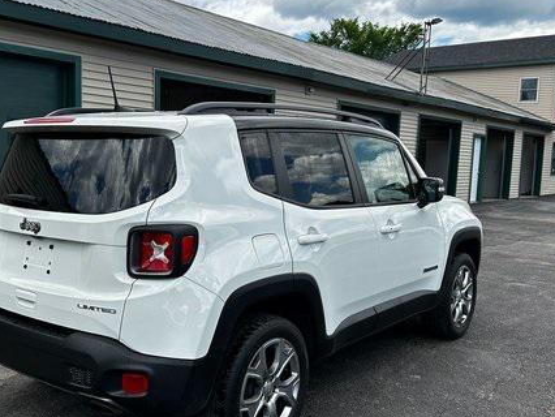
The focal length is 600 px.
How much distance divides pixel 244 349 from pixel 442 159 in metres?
21.9

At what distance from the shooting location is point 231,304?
2792mm

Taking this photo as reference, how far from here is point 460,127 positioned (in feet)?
68.0

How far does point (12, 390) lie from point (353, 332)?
2.26 meters

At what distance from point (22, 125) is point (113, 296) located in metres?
1.19

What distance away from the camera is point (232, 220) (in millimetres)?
2867

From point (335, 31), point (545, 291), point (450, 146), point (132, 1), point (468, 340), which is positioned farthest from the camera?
point (335, 31)

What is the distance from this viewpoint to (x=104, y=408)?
2.73 meters

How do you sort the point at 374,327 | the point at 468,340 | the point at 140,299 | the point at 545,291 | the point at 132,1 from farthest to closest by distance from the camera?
the point at 132,1 > the point at 545,291 > the point at 468,340 > the point at 374,327 > the point at 140,299

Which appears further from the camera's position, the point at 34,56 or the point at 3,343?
the point at 34,56

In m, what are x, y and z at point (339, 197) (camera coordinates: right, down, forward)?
(0.38, -0.07, 3.75)

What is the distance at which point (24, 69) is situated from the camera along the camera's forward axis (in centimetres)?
780

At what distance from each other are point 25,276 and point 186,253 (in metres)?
0.92

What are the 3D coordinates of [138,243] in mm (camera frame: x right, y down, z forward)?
(-612, 152, 2608)

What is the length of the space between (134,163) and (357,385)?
238 cm

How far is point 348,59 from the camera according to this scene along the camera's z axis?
19998mm

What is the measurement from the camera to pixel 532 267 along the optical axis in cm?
942

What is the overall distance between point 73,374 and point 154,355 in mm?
407

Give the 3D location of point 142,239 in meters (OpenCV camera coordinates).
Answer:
(-0.60, 0.13, 2.61)

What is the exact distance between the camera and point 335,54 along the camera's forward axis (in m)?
20.3

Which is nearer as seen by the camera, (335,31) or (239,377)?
(239,377)

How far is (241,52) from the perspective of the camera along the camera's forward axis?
10.5m

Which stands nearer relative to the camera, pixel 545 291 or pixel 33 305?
pixel 33 305
